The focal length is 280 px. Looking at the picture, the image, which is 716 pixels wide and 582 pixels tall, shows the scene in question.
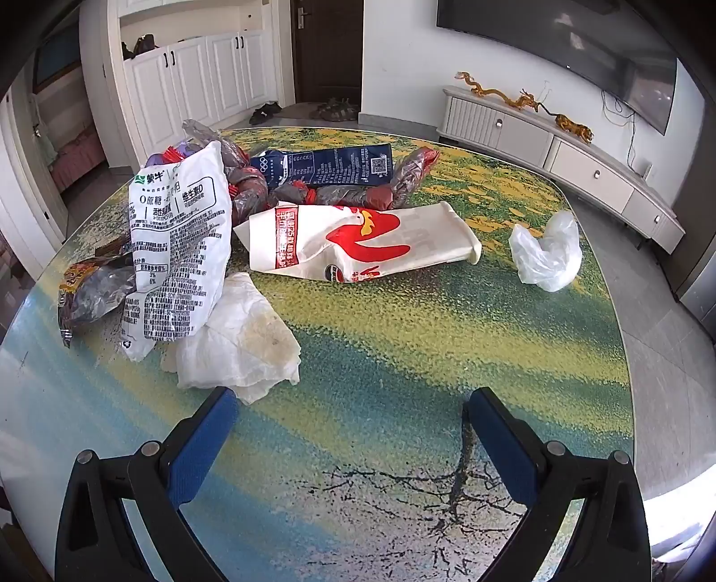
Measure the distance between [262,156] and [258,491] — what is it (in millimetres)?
229

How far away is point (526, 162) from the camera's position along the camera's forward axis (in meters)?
1.127

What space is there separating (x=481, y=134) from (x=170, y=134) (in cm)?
202.6

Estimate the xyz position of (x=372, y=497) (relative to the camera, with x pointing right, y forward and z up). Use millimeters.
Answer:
(7, 89, -71)

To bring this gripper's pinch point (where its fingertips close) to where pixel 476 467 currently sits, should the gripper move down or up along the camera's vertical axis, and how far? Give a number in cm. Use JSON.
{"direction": "down", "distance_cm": 2.8}

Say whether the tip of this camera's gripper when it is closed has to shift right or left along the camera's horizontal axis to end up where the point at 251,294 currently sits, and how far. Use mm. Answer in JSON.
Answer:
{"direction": "left", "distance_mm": 52}

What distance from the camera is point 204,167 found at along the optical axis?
11.4 cm

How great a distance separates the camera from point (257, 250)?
0.126 m

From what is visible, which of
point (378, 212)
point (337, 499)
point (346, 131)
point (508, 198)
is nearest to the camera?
point (337, 499)

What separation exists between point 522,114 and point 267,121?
6.091 ft

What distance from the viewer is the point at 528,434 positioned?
6.9cm

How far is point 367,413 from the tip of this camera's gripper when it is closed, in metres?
0.021

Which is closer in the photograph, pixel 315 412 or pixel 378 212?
pixel 315 412

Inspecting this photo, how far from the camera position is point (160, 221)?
0.367 feet

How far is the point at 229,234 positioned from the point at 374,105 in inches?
77.48

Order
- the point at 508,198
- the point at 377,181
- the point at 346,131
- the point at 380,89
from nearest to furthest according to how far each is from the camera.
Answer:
1. the point at 377,181
2. the point at 508,198
3. the point at 346,131
4. the point at 380,89

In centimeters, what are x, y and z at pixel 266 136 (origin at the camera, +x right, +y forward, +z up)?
(-12.1, 31.4, 24.4)

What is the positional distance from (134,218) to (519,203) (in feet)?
0.992

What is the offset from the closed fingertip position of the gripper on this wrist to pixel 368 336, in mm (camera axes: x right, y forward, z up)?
(6, 2, 25)

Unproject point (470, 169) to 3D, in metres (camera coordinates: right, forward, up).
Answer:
(0.127, 0.251, 0.155)

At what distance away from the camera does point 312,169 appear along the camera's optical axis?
195 millimetres

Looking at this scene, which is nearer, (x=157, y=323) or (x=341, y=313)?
(x=157, y=323)

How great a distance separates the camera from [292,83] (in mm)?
1971

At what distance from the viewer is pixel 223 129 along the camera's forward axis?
5.753 feet

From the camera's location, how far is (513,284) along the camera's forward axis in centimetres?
15.2

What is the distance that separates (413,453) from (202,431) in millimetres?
80
